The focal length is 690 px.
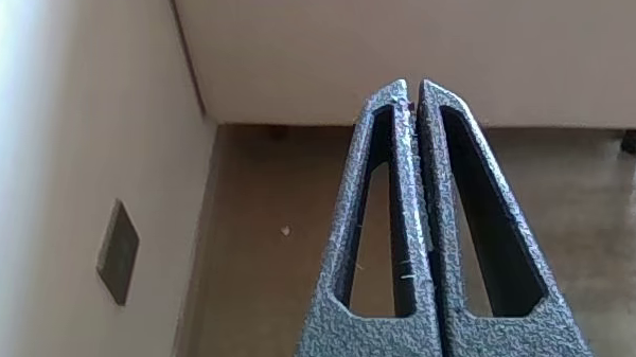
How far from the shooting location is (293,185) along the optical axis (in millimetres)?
1236

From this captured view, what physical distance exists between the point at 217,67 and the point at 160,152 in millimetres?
190

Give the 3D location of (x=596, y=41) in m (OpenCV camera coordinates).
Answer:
(0.390, -0.192, 0.944)

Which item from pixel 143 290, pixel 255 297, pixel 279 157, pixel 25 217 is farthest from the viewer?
pixel 279 157

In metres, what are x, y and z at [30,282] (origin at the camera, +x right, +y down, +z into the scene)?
(-0.227, 0.082, 0.562)

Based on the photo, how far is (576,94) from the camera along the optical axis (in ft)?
3.393

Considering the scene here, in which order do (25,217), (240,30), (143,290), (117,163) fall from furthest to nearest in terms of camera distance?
(240,30), (143,290), (117,163), (25,217)

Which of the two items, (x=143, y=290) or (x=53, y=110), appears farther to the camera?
(x=143, y=290)

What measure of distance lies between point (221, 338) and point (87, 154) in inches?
19.50

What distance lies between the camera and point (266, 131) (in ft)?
4.304

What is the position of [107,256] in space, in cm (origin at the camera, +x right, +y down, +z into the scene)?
(-21.3, 7.9, 71.7)

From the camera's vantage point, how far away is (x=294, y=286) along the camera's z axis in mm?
1120

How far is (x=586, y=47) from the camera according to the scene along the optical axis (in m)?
0.953

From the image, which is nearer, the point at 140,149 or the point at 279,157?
the point at 140,149

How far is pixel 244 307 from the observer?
1.105 meters

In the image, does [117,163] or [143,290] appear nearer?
[117,163]

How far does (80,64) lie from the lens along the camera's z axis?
641 millimetres

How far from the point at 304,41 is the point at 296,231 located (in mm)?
352

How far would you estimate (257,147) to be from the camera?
1294 mm

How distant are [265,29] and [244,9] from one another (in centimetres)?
4.3

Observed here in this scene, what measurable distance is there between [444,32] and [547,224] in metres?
0.412

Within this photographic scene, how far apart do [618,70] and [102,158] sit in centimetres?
72.9

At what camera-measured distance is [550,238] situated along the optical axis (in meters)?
1.141
